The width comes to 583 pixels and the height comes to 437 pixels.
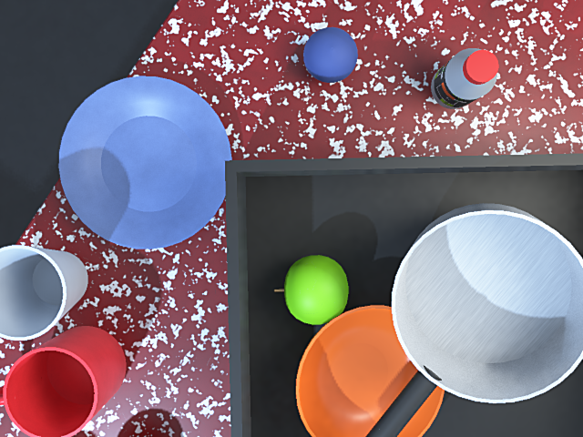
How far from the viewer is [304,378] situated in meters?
0.68

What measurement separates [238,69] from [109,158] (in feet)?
0.56

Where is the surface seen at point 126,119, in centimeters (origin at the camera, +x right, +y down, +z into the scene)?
(-18.0, -10.8, 71.9)

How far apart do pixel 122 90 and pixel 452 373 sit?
44.5cm

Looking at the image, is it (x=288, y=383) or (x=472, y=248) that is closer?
(x=472, y=248)

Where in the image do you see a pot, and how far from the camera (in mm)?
[485,309], 659 mm

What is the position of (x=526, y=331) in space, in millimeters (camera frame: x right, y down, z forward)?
(233, 112, 652)

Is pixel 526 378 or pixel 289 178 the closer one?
pixel 526 378

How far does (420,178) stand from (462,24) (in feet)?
0.57

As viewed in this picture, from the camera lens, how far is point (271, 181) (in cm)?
72.2

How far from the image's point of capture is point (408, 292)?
67.6cm

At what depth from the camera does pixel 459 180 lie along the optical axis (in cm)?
72.2

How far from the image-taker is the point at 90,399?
0.73 metres

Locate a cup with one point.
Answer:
(37, 289)

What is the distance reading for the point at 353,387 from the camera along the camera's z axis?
2.343ft

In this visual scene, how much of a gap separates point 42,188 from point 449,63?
1.19 metres

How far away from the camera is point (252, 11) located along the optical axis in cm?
72.0

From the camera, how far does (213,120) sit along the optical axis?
27.72 inches

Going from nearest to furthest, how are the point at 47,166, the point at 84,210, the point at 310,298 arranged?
the point at 310,298
the point at 84,210
the point at 47,166
